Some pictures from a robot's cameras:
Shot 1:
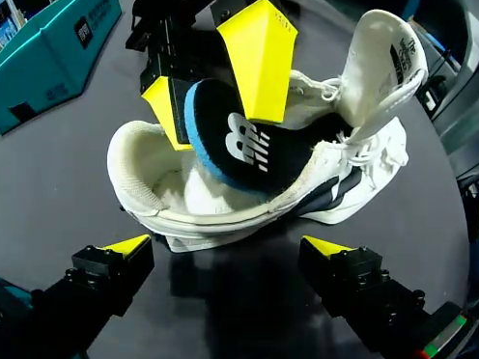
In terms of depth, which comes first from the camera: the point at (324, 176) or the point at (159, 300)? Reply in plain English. The point at (324, 176) is closer.
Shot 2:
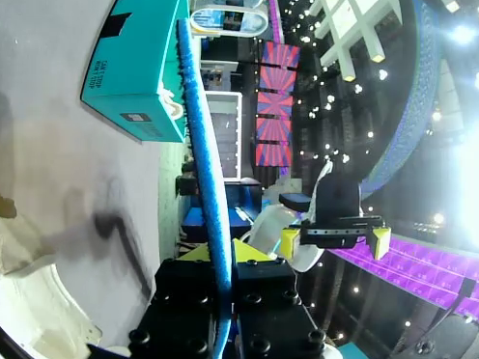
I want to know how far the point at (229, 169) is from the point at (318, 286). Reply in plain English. Close to 488.2cm.
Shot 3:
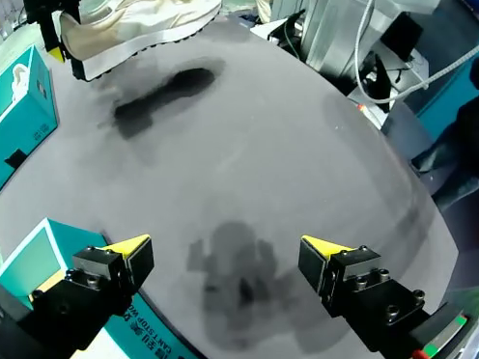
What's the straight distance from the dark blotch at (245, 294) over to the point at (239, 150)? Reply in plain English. About 24.5cm.
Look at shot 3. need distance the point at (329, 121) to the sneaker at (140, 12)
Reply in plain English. The distance is about 42.6cm.
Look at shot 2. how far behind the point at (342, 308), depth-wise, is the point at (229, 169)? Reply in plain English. Just about 241.2cm.
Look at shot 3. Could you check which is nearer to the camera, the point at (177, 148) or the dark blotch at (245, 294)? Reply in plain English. The dark blotch at (245, 294) is closest.
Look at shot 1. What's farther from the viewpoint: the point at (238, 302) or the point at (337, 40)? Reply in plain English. The point at (337, 40), it's more distant.
